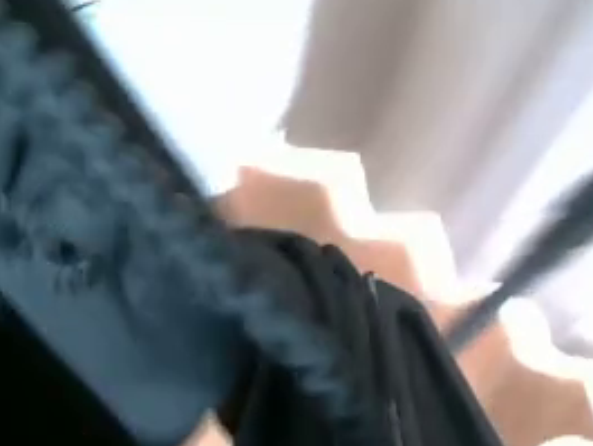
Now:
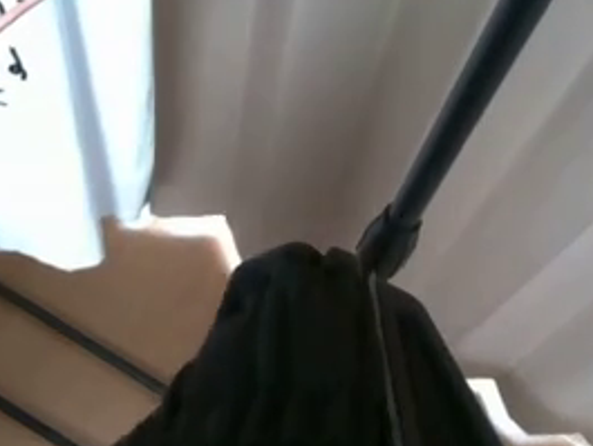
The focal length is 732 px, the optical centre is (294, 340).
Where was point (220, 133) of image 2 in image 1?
[356, 67]
